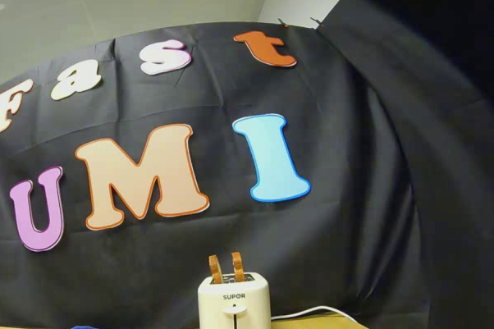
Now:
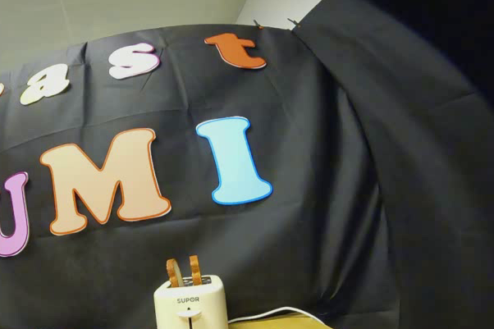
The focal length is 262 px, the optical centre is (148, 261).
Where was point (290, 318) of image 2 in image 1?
[325, 317]
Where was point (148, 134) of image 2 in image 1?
[184, 129]
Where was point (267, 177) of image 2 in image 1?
[305, 175]
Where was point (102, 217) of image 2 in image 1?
[139, 213]
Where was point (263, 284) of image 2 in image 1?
[300, 282]
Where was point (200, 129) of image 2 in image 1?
[237, 125]
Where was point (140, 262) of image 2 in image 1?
[178, 258]
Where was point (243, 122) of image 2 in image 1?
[279, 120]
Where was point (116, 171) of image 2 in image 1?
[153, 166]
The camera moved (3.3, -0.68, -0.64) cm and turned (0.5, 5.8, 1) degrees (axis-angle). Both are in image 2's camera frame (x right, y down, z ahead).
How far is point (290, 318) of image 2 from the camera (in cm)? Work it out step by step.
Match in image 1: (325, 317)
Lens distortion: too large to triangulate
Estimated depth ≈ 61.9 cm
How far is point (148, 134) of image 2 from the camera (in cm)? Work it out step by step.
Match in image 1: (184, 129)
Lens distortion: too large to triangulate
Estimated depth ≈ 75.4 cm
